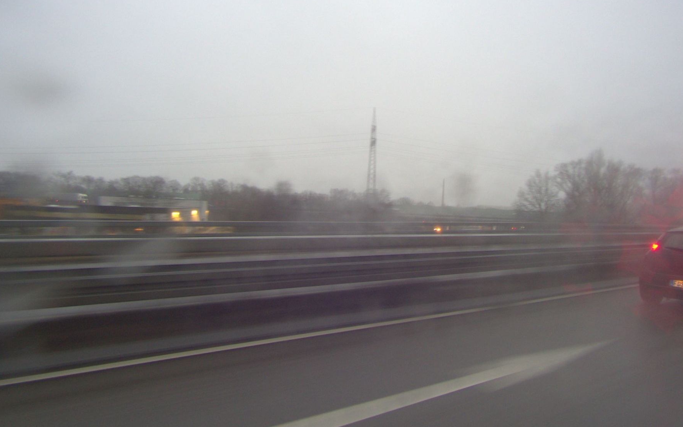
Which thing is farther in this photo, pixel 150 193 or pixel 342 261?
pixel 150 193

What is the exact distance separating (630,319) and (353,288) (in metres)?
4.29

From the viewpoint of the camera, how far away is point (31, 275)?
4.54m

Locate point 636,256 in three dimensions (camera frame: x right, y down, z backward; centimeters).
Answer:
(457, 64, -582)

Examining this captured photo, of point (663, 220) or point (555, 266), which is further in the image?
point (555, 266)

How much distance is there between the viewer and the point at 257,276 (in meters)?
5.40

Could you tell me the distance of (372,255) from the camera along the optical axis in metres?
7.31

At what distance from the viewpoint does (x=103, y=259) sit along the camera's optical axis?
482 cm

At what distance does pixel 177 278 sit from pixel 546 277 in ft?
25.4

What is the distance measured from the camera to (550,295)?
7.27 m

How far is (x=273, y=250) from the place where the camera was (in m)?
5.75

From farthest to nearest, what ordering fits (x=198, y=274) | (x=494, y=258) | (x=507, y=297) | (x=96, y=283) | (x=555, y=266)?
(x=555, y=266) → (x=494, y=258) → (x=507, y=297) → (x=198, y=274) → (x=96, y=283)

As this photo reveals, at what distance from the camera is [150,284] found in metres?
4.82

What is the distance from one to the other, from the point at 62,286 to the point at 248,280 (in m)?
2.14

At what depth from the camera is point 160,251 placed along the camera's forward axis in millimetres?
5040

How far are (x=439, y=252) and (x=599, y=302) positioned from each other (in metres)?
3.02

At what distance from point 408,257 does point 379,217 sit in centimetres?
1107

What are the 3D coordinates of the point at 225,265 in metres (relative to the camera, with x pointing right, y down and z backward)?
(-1.68, 0.72, -5.46)

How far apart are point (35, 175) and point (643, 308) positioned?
172 ft

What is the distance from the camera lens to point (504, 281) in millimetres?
7600

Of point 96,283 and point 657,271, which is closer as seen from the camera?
point 96,283

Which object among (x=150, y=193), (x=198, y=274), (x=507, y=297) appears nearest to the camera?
(x=198, y=274)

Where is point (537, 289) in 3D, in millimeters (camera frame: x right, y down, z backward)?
(3907, 1457, -7471)
